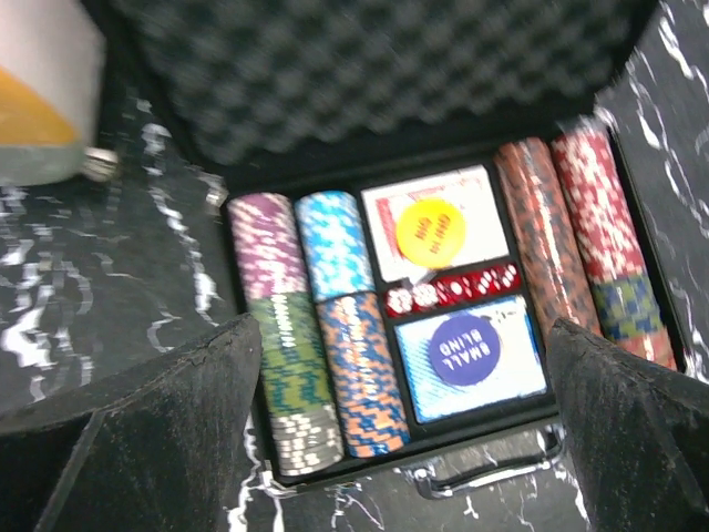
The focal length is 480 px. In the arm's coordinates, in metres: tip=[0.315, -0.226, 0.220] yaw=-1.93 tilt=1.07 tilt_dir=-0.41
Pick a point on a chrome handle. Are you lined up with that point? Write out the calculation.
Chrome handle: pixel (485, 476)
Going straight down, the gripper lands at: (384, 345)
Offset right in the picture ≈ 0.073 m
Offset up in the picture ≈ -0.090 m
Picture right, in the arm's axes = (cos(yaw), sin(yaw)) = (cos(-1.93), sin(-1.93)) = (-0.352, -0.936)
Picture up, in the arm's axes = (-sin(yaw), cos(yaw)) = (0.936, -0.352)
Move = offset right × picture right + offset up × picture up = 0.073 × (-0.352, -0.936) + (-0.090) × (0.936, -0.352) = (-0.110, -0.037) m
Goal = tip + move = (0.315, -0.226) + (-0.110, -0.037) = (0.205, -0.263) m
Length of the move = √((-0.110)² + (-0.037)²) = 0.116 m
Lined up (within 0.02 m)? 0.116 ≥ 0.02, so no
